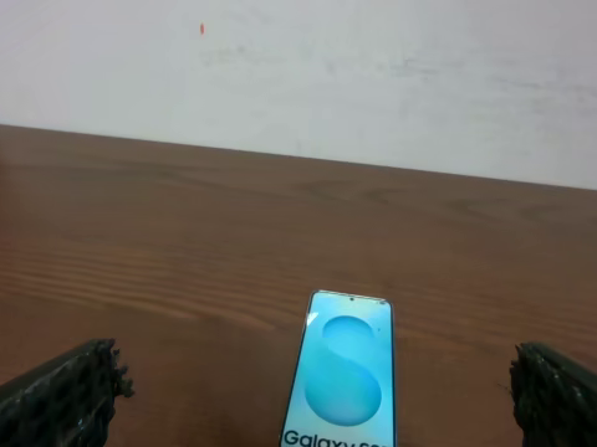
### Starting from the current fingertip position, how should the arm move in the gripper frame to reach the phone at (340,411), in inches? No need to be exact. Write numbers in words.
right one inch, down six inches and forward four inches

